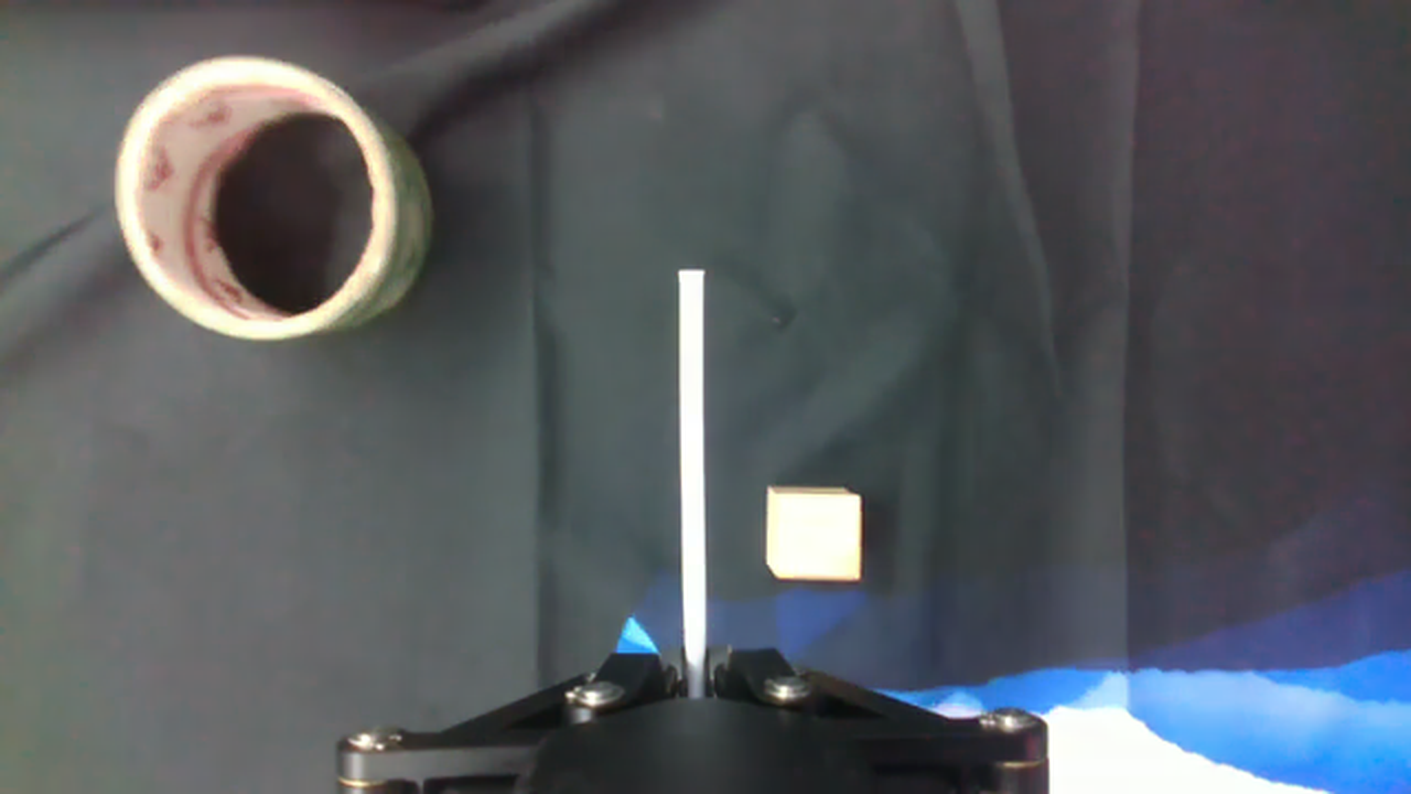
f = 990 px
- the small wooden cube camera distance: 353 mm.
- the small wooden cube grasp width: 33 mm.
